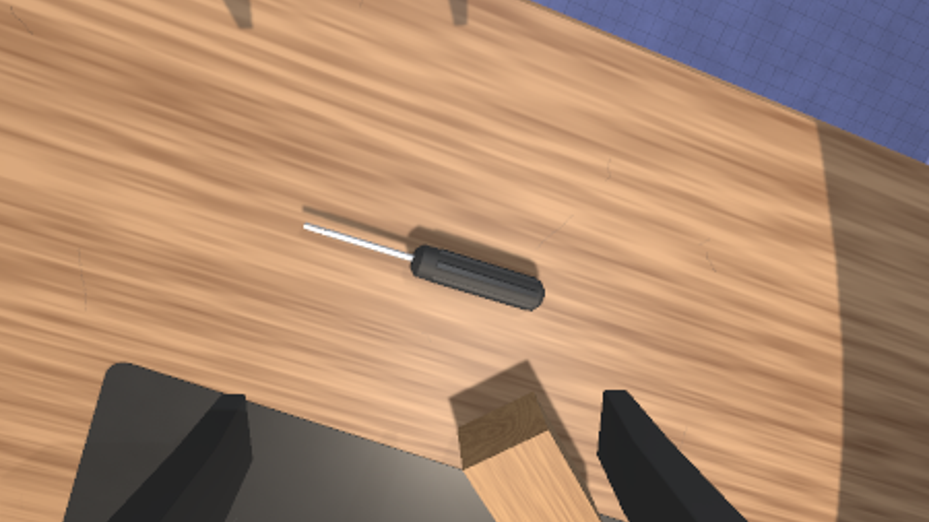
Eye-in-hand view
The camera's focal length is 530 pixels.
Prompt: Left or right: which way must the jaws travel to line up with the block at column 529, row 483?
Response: right

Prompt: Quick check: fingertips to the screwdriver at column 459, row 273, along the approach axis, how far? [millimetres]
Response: 120 millimetres

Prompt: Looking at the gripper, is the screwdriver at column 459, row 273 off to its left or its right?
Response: right

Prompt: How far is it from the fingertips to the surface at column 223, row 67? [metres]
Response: 0.171 metres

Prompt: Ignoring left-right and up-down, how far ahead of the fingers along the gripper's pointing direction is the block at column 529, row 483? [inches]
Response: 4.3 inches

